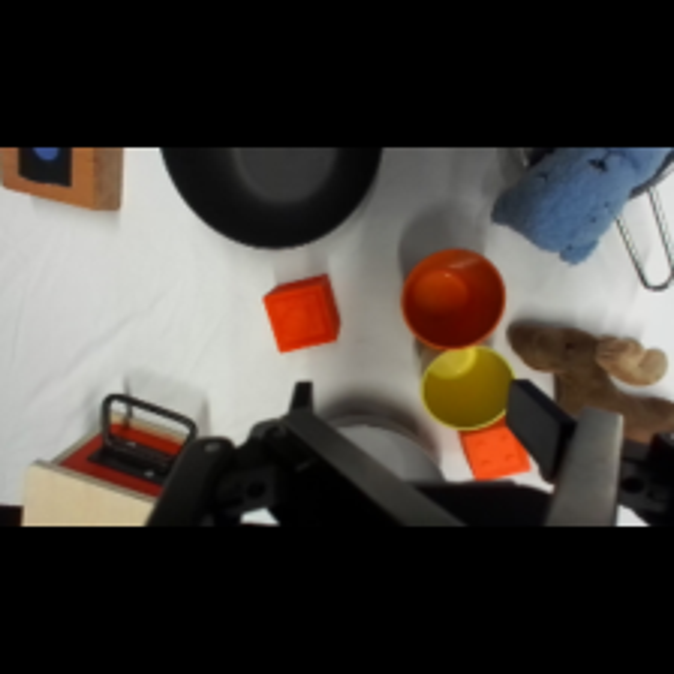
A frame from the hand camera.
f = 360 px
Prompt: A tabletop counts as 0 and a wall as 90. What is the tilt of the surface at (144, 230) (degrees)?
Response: ~0 deg.

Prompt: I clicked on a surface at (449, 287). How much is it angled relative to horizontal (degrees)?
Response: ~4 deg.

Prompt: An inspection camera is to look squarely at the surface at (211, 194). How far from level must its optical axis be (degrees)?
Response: ~24 deg.

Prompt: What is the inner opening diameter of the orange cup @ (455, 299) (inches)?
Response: ~3 in.

